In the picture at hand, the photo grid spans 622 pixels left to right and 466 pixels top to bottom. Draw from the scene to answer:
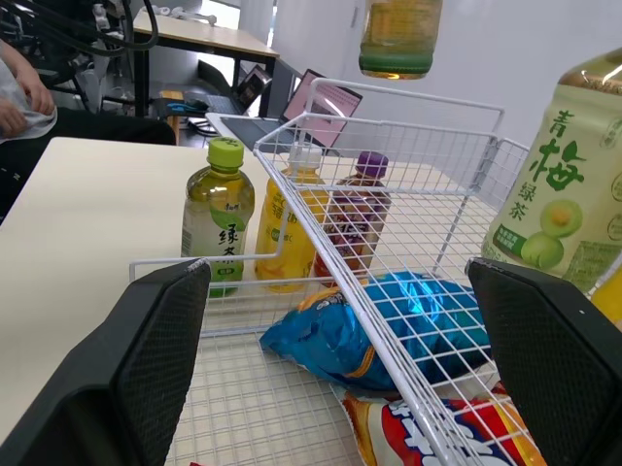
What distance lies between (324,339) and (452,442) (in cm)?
13.5

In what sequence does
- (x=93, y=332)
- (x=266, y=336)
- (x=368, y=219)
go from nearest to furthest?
(x=93, y=332)
(x=266, y=336)
(x=368, y=219)

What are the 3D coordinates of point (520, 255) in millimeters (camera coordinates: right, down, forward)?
(111, 12, 202)

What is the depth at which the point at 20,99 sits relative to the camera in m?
0.959

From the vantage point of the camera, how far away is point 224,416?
0.259 metres

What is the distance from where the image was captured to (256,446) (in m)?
0.246

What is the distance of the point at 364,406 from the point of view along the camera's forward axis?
24.2 cm

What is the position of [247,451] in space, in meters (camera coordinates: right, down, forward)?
(-0.043, 0.140, 0.242)

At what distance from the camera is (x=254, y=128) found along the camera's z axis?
122.5cm

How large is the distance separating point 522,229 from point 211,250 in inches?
9.57

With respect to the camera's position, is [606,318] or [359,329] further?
[359,329]

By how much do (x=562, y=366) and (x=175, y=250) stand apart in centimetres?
39.7

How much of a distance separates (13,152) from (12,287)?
839mm

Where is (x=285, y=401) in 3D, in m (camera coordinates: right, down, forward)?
(-0.021, 0.124, 0.280)

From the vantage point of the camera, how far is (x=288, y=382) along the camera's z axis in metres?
0.294

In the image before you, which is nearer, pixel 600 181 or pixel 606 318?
pixel 606 318

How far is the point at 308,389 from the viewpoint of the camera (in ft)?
0.960

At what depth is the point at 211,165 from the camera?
32.1 cm

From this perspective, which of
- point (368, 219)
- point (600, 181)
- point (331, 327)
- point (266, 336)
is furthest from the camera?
point (368, 219)

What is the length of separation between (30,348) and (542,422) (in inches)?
13.08

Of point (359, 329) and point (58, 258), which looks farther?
point (58, 258)

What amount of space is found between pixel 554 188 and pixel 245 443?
0.237 metres

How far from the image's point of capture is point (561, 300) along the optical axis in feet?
0.233
